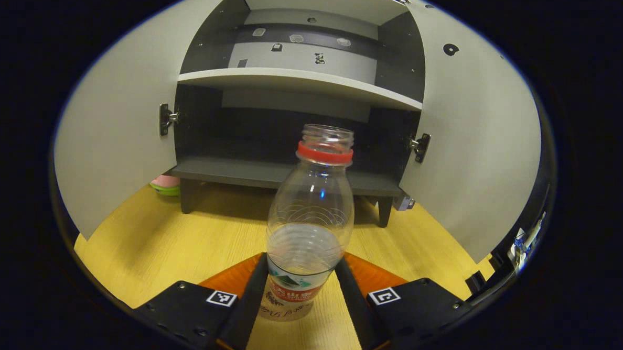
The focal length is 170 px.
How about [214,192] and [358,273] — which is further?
[214,192]

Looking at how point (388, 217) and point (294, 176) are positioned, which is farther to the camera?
point (388, 217)

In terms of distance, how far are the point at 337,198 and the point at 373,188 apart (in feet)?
0.717

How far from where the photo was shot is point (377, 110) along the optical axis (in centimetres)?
42.8

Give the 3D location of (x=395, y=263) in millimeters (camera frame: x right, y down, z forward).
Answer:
(172, 201, 264)

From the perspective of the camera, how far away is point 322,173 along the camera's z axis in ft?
0.305

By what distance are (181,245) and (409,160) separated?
0.458 m

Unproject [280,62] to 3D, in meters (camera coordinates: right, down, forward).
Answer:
(-0.091, -0.405, 0.408)

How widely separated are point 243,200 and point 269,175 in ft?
0.489

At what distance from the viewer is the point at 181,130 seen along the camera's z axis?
235mm

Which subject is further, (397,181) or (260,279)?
(397,181)

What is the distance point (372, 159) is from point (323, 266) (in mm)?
400

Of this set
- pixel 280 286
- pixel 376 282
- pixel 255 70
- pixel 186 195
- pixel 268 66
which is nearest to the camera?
pixel 376 282

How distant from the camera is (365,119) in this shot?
480 mm

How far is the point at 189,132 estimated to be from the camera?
0.267 metres

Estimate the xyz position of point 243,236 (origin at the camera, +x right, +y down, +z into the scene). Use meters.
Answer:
(-0.126, 0.130, 0.275)

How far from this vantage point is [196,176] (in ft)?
0.767

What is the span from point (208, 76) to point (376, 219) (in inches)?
19.40

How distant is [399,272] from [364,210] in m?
0.215

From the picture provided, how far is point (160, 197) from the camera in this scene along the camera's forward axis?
29.1 cm

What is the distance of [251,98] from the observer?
1.368ft

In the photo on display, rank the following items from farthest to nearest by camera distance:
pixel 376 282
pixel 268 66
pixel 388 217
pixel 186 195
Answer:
pixel 268 66, pixel 388 217, pixel 186 195, pixel 376 282

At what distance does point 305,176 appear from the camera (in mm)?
95
